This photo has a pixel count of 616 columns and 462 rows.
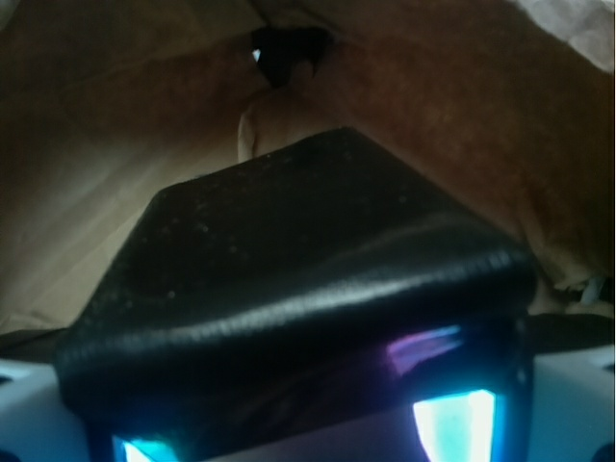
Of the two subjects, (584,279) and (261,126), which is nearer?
(584,279)

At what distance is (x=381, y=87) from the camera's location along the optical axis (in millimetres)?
133

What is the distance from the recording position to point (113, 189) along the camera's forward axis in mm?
140

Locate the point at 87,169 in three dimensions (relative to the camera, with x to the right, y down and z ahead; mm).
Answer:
(-92, -29, 137)

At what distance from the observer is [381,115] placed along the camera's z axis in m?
0.136

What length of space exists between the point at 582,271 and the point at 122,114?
183mm

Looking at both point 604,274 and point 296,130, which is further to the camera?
point 296,130

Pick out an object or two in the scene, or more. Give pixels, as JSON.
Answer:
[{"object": "small black box", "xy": [290, 279]}]

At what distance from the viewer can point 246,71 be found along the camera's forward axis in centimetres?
14.4

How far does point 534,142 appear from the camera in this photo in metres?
0.102

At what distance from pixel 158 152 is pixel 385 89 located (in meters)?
0.105

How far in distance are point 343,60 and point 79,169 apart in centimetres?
12.6

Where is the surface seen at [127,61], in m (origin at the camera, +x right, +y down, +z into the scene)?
(-0.058, -0.062, 0.107)

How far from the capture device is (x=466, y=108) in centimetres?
11.6

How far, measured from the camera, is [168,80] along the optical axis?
0.431 ft

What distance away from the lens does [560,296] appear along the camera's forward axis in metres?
0.096
